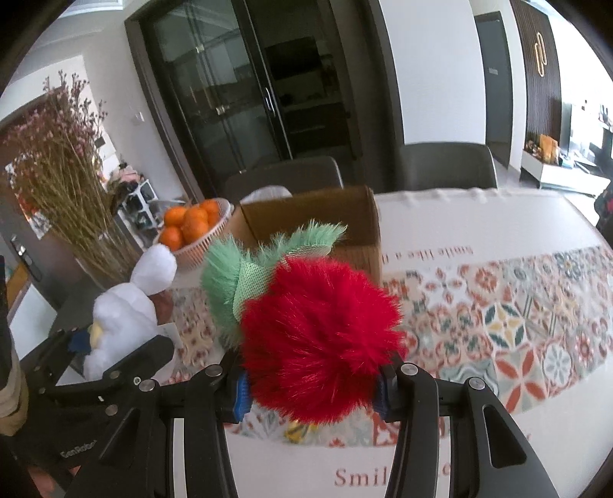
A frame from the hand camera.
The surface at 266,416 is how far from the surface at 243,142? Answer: 1.61 m.
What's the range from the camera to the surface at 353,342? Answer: 0.08 m.
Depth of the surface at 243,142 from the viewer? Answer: 1.43 m.
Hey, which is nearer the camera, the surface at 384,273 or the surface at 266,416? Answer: The surface at 266,416.
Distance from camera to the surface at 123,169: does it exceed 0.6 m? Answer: Yes.
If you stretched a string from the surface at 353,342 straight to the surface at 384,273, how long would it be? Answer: 0.36 m.
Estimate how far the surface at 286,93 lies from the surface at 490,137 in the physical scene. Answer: 2.98 m.
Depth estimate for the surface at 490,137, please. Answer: 2.29 m.
